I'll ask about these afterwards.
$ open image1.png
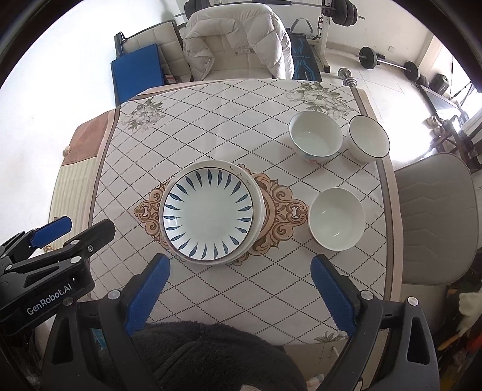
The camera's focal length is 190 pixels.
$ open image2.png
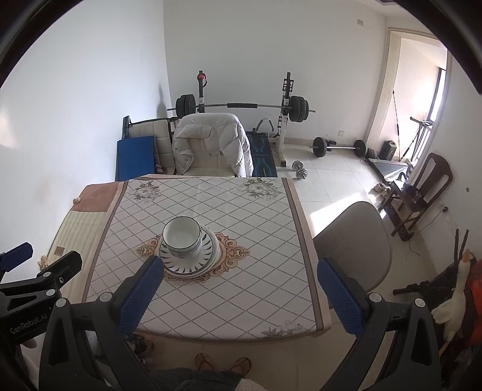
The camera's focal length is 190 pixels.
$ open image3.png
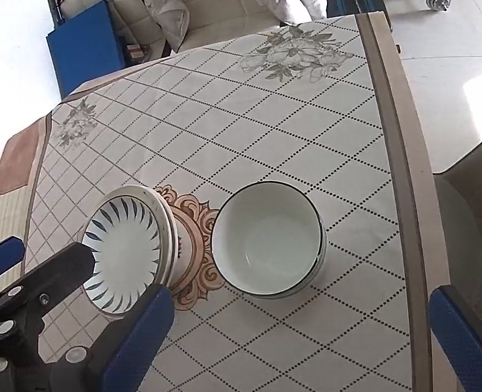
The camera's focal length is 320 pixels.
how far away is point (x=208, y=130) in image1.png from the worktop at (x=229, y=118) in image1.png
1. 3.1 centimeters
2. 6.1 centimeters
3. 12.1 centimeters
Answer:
2
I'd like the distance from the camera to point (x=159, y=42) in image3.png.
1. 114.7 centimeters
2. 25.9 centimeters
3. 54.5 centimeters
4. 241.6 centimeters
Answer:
1
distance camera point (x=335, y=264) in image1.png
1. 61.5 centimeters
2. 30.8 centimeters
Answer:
2
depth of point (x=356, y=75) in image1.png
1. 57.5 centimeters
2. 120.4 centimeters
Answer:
2
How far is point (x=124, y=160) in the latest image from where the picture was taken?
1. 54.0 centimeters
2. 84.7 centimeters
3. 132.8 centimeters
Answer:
1
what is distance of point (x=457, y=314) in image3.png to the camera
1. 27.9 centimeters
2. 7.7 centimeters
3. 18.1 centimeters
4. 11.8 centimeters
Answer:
2
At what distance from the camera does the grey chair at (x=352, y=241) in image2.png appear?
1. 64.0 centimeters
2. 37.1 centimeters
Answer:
1
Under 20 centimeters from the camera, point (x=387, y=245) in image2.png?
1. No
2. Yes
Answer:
1
